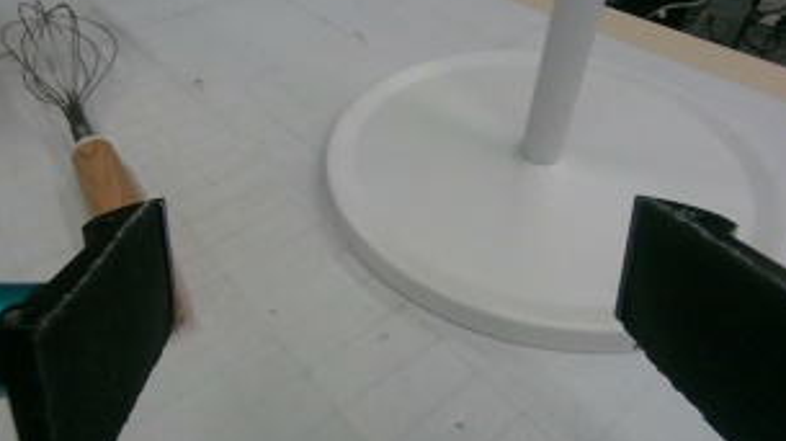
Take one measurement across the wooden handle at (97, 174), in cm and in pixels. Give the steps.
True size ≈ 2.2 cm
Opposite edges: (78, 182), (124, 165)
Size in the image = √((124 − 78)² + (182 − 165)²) = 49 px
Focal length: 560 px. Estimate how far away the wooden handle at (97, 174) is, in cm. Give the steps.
Depth = focal length × true size / size in the image = 560 × 2.2 / 49 = 25.1 cm
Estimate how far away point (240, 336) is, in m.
0.211
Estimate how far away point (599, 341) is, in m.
0.196
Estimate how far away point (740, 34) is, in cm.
148.9
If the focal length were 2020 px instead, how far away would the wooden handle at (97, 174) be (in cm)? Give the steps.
Depth = focal length × true size / size in the image = 2020 × 2.2 / 49 = 90.7 cm
